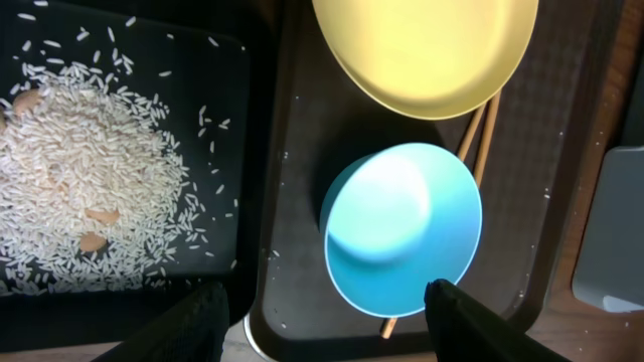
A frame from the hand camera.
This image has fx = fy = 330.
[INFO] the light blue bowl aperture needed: 11.4 cm.
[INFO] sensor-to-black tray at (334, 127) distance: 23.5 cm.
